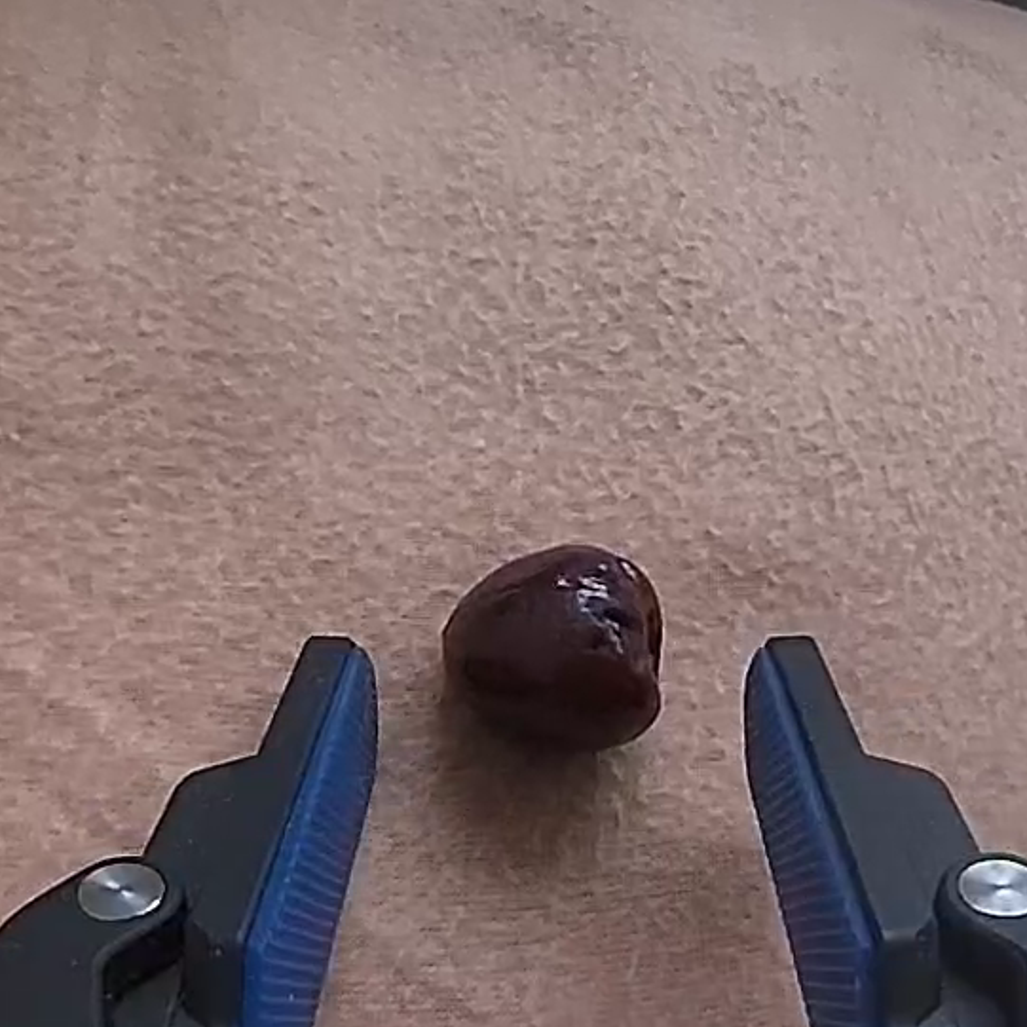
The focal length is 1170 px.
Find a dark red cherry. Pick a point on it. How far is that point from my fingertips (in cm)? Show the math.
Where the fingertips would meet: at (559, 674), depth ≈ 13.1 cm
Dark red cherry: at (553, 642), depth ≈ 11.9 cm
Forward = object depth − fingertip depth = 11.9 − 13.1 = -1.2 cm
Right of the fingertips ≈ -0.1 cm
Down from the fingertips ≈ -0.7 cm
Total distance = √(forward² + right² + down²) = √((-1.2)² + (-0.1)² + (-0.7)²) = 1.4 cm
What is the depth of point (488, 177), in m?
0.183
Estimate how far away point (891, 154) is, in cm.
21.8
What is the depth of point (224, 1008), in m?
0.071
